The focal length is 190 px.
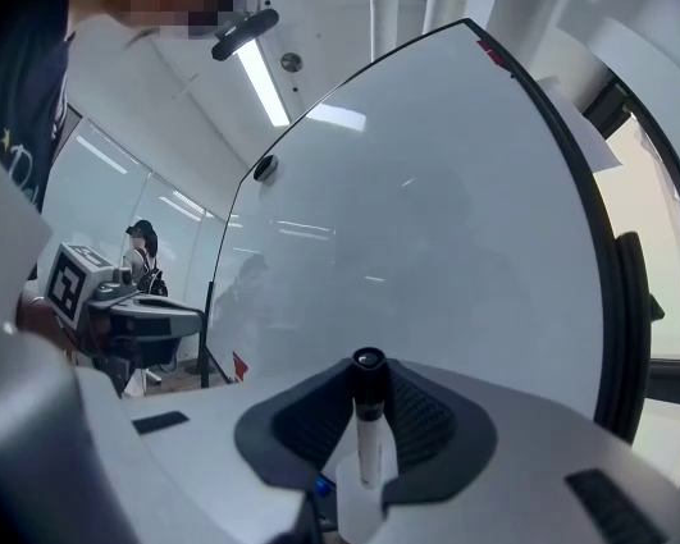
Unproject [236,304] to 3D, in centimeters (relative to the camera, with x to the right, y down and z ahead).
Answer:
(-32.3, 9.9, 57.4)

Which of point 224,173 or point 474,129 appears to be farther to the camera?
point 224,173

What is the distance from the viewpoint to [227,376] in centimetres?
55.0

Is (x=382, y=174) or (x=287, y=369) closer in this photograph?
(x=382, y=174)

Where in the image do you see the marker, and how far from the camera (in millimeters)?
[368,424], 105 millimeters

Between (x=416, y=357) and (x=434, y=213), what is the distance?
15.1 cm

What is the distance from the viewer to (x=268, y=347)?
37.8cm

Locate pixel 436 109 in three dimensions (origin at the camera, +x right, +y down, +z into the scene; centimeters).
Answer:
(13.0, -23.5, 20.2)

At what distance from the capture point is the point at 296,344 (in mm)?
311

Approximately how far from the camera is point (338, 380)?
0.300ft

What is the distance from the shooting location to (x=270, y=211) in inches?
20.29

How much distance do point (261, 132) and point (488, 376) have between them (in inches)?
134.23

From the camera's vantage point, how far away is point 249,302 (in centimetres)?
49.4

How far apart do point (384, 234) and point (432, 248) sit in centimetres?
6.5

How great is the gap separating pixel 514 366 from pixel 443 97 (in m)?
0.348

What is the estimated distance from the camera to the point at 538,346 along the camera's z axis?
97 millimetres

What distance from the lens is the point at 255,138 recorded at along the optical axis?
8.382ft

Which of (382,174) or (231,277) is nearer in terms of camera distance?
(382,174)
